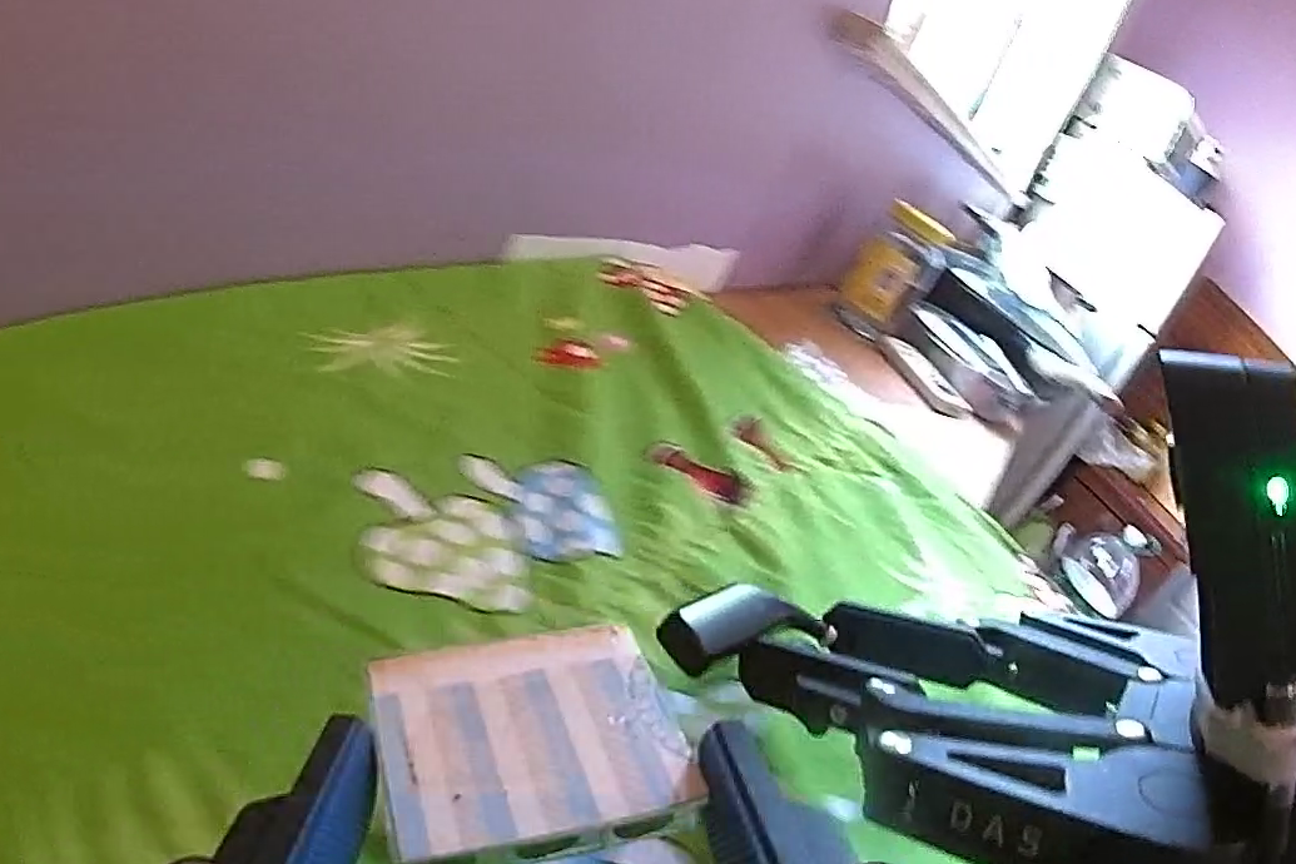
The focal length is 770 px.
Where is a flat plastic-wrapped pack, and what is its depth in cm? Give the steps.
Position in the image: (516, 743)
Endpoints: (379, 767), (677, 722)
Size in the image = √((677 - 379)² + (767 - 722)²) = 301 px
Physical size ≈ 4.8 cm
Distance = focal length × physical size / size in the image = 770 × 4.8 / 301 = 12.3 cm
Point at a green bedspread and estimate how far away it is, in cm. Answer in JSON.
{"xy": [28, 567], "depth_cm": 17.4}
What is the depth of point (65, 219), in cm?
22.6
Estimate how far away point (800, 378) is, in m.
0.45
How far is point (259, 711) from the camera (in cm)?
17.5
